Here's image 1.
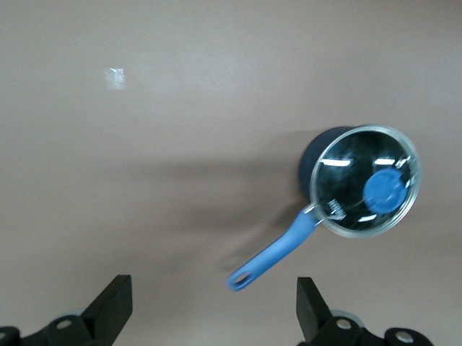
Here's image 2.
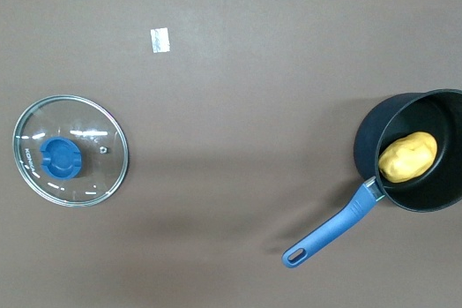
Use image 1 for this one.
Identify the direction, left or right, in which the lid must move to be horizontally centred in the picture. left
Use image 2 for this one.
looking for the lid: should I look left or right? left
